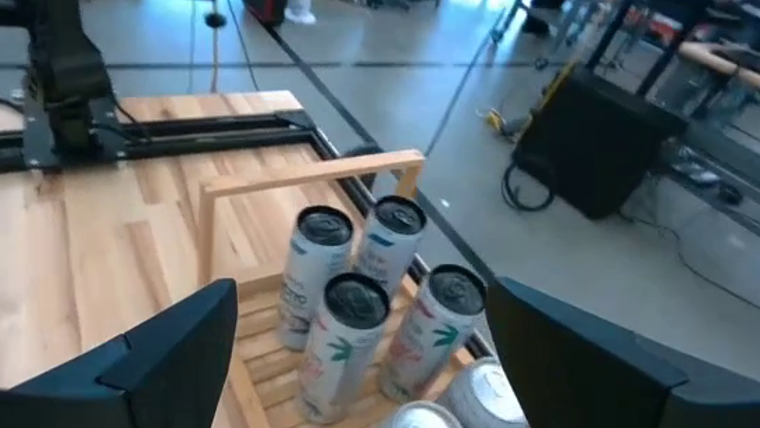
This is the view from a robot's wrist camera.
narrower than 80 millimetres, one of the cans? Answer yes or no.
=> yes
Looking at this photo, what's the depth of the cans in millimeters?
=> It's about 333 millimetres away.
